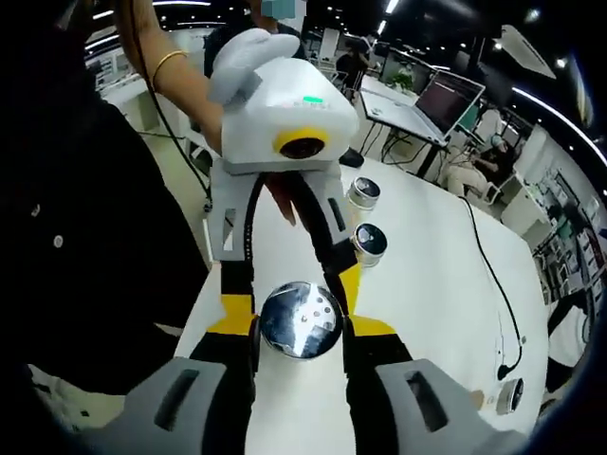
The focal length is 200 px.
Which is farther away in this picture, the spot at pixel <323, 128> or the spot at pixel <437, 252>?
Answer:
the spot at pixel <437, 252>
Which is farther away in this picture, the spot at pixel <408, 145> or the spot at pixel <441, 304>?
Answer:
the spot at pixel <408, 145>
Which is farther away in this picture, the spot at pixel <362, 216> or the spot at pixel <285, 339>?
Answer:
the spot at pixel <362, 216>
